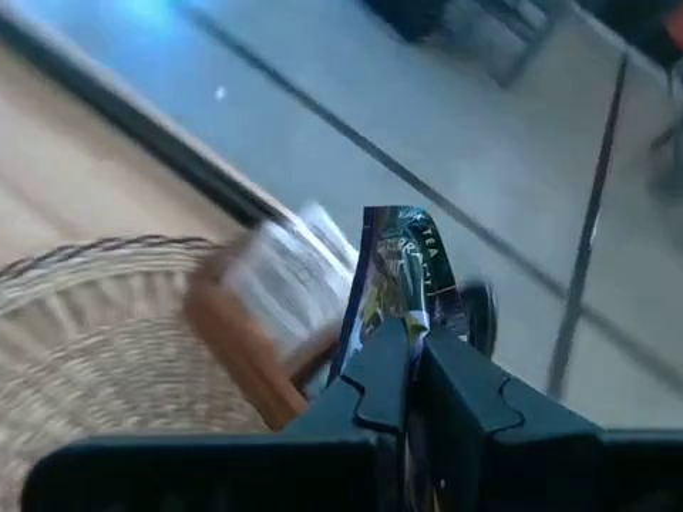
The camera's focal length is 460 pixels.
How far into the scene is the dark tea sachet at <400, 263>, counting from the camera? Roughly is fine. -> It's about 12 cm away.
Estimate the distance from the camera to the spot at pixel <454, 196>. Roughly is fine. -> Somewhere near 198 cm.
Tell me the distance from the camera to the brown wooden box at <252, 334>. Roughly is fine. -> Around 28 cm.
What depth does the camera see the spot at pixel <397, 196> at? Roughly is fine. -> I'd estimate 184 cm.
Tell me how far into the scene the spot at pixel <154, 407> sits, measured from the camera. Roughly is fine. -> It's 28 cm away.
